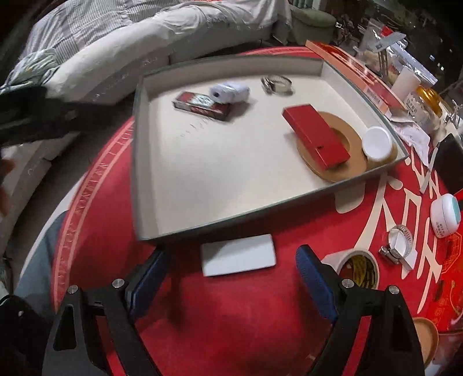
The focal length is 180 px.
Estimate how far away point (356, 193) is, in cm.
14.8
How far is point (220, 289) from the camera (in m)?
0.116
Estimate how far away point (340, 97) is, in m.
0.209
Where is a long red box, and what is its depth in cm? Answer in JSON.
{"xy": [355, 70], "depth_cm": 23.5}
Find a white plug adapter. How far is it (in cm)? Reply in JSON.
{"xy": [230, 92], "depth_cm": 15.3}
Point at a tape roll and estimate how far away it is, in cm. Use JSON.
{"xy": [358, 269], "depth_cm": 11.0}
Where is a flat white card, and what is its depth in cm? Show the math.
Location: (238, 254)
Edge pixels: (201, 261), (274, 250)
Apparent size = sqrt((274 - 201)^2 + (261 - 250)^2) = 74 px
Actual size: about 5.1 cm
Distance from the camera = focal length * actual size / apparent size = 180 * 5.1 / 74 = 12.4 cm
